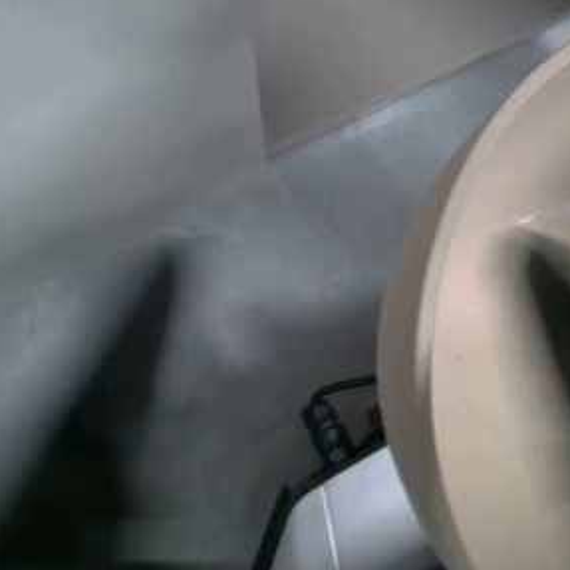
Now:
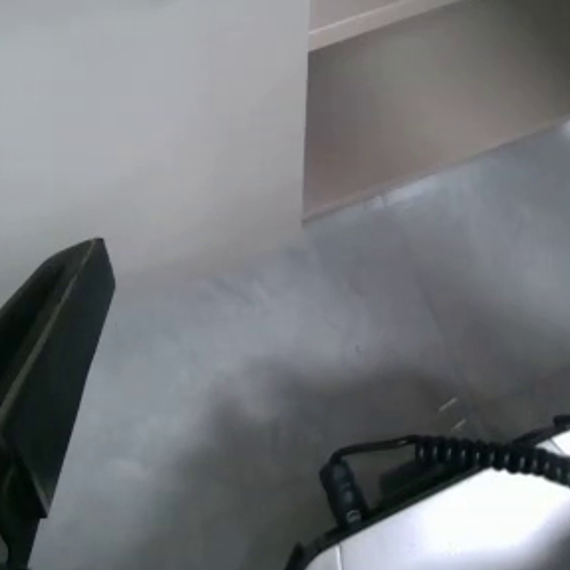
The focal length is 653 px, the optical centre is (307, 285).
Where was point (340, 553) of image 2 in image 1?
[325, 492]
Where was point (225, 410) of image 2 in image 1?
[208, 355]
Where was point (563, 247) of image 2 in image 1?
hidden
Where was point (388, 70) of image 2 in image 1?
out of view
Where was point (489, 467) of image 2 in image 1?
hidden
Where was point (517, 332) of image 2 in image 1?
hidden
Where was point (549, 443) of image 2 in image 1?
hidden
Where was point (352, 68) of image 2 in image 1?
out of view
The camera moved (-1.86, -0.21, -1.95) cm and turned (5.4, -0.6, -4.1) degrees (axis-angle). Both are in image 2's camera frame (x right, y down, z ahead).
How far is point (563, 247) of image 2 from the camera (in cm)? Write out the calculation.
In image 1: hidden, so can't triangulate
Estimated depth: about 75.0 cm
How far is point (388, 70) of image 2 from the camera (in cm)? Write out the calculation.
In image 1: out of view, so can't triangulate
Estimated depth: about 64.2 cm
